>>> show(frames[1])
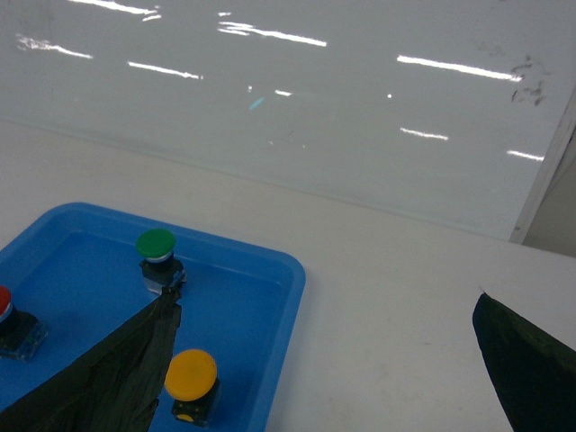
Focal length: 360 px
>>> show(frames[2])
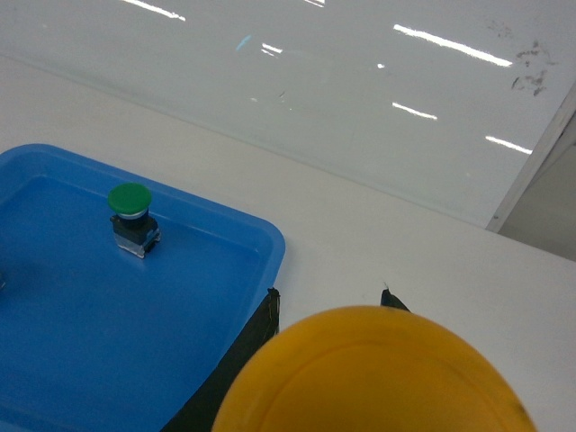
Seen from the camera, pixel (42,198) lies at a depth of 39.5 cm.
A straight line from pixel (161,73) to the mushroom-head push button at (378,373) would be 57.7 cm long.
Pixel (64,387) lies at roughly 28.4 cm from the camera.
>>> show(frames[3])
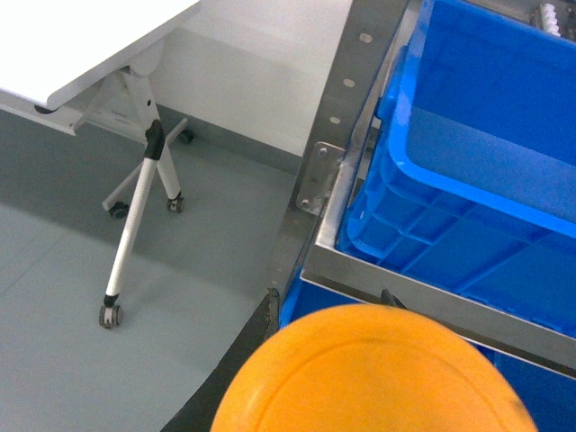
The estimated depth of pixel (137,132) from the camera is 95.5 cm.
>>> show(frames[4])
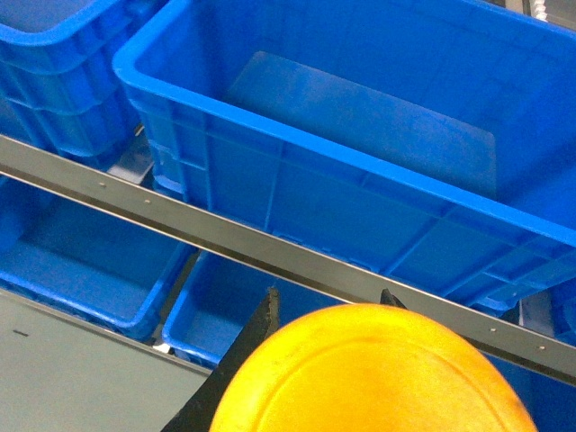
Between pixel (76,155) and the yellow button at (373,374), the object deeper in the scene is pixel (76,155).
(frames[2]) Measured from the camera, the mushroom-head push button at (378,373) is 6.3 cm away.
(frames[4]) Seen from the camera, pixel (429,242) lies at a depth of 31.0 cm.
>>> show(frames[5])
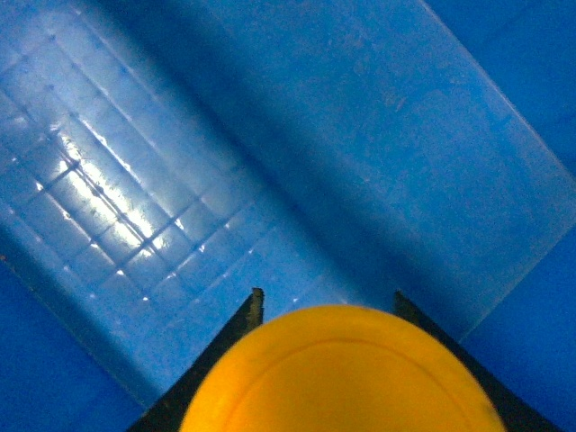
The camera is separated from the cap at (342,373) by 6.4 cm.
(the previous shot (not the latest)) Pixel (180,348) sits 66.6 cm from the camera.
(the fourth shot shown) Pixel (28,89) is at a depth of 30.8 cm.
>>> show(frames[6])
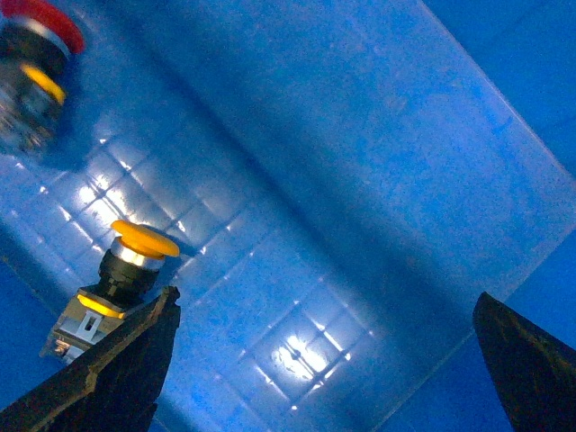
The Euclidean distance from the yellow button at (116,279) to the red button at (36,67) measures 11.2 cm.
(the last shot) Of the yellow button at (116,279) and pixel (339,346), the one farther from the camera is pixel (339,346).
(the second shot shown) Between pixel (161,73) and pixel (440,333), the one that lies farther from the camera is pixel (161,73).
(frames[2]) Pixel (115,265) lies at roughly 36.2 cm from the camera.
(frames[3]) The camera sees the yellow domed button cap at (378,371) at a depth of 7.1 cm.
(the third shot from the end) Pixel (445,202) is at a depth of 26.7 cm.
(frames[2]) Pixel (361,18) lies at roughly 45.9 cm from the camera.
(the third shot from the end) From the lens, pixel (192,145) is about 30.2 cm away.
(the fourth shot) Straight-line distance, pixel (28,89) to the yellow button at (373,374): 36.7 cm.
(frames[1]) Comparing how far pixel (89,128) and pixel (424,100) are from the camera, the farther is pixel (89,128).
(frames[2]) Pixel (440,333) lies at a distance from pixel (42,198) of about 44.7 cm.
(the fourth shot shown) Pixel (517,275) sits 31.3 cm from the camera.
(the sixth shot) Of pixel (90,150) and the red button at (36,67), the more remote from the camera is pixel (90,150).
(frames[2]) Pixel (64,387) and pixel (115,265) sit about 11.6 cm from each other.
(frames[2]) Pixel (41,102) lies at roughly 50.0 cm from the camera.
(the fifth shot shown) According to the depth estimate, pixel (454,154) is 22.6 cm from the camera.
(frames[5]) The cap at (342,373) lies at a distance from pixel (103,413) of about 17.6 cm.
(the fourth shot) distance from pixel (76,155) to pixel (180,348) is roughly 42.4 cm
